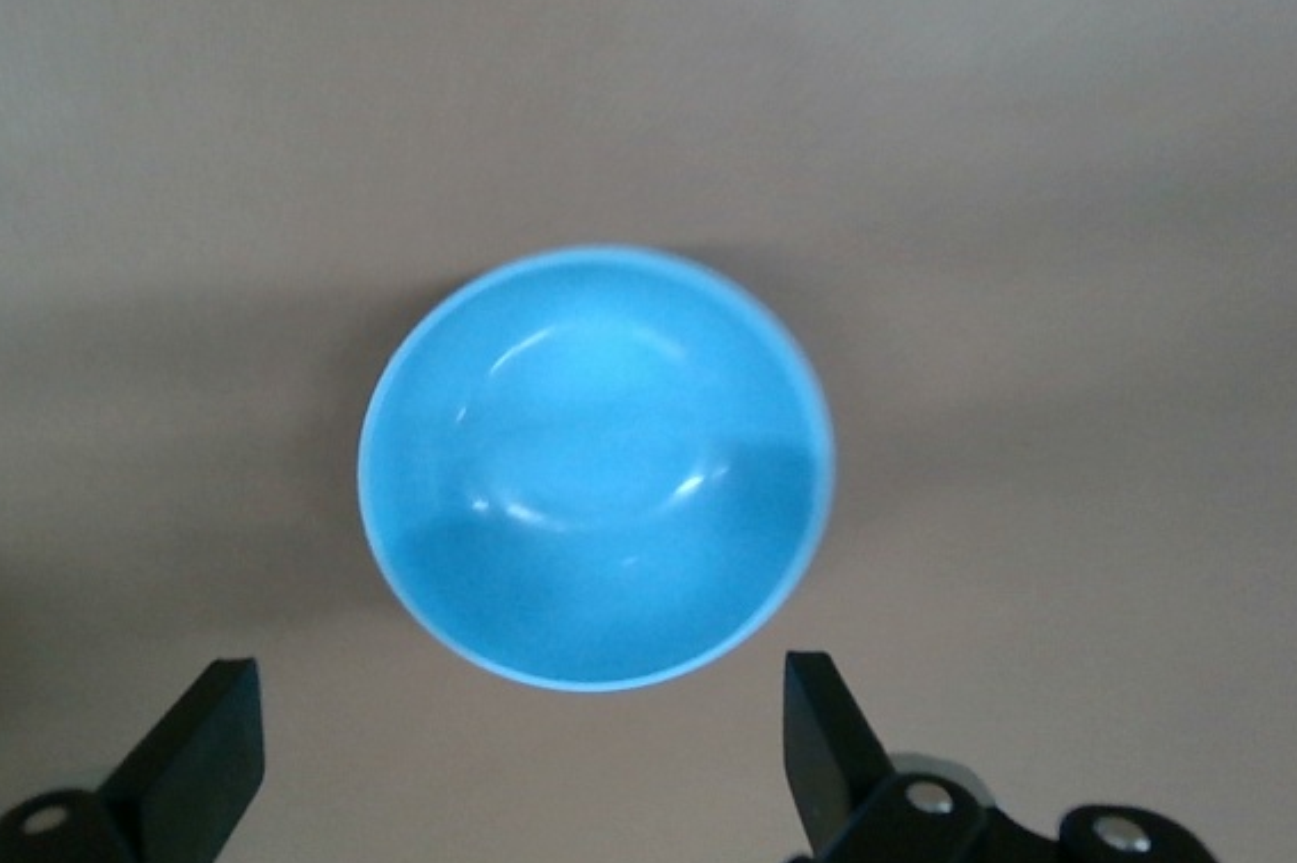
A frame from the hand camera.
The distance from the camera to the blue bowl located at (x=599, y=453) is 28.8 centimeters.
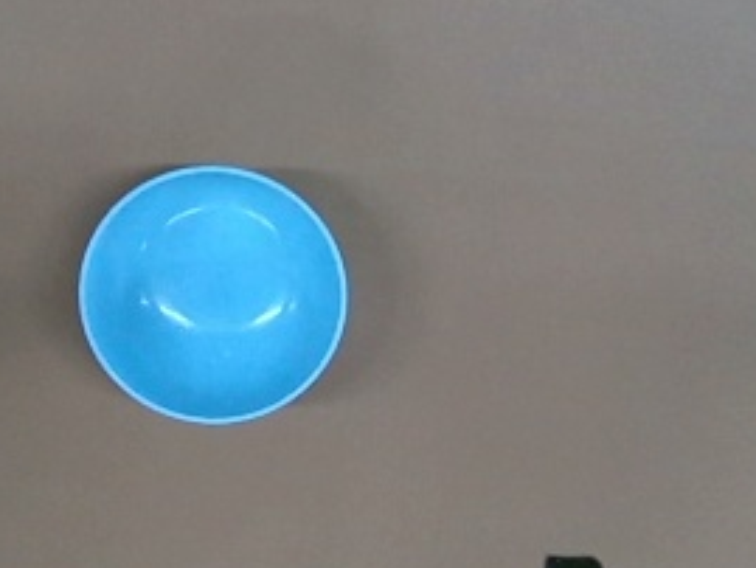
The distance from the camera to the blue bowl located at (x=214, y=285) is 58.5 centimeters.
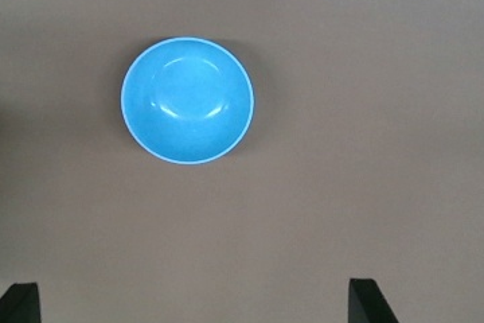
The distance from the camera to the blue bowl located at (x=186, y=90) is 56.6 centimeters.
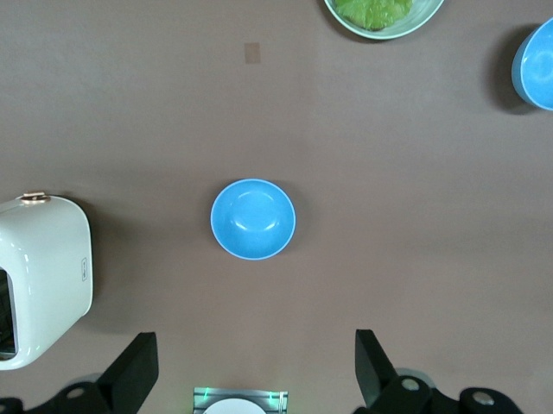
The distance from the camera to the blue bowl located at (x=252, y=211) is 56.7 centimeters.
